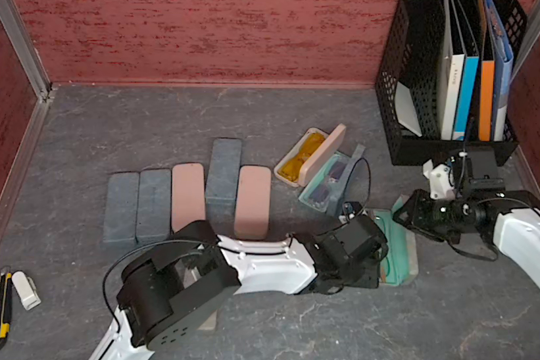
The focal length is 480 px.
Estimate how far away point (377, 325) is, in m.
0.862
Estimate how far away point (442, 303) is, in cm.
88.6
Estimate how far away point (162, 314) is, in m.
0.509
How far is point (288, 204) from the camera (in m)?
1.014
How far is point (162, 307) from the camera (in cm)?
51.1
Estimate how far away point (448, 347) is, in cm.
83.5
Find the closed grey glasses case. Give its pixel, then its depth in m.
(123, 189), 0.999 m
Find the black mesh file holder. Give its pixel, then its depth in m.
(407, 87), 1.219 m
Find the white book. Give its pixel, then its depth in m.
(450, 74), 0.897 m
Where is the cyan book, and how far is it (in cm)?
(466, 110), 96.2 cm
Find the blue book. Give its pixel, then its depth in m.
(502, 69), 0.867 m
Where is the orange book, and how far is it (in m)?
(486, 72), 0.894 m
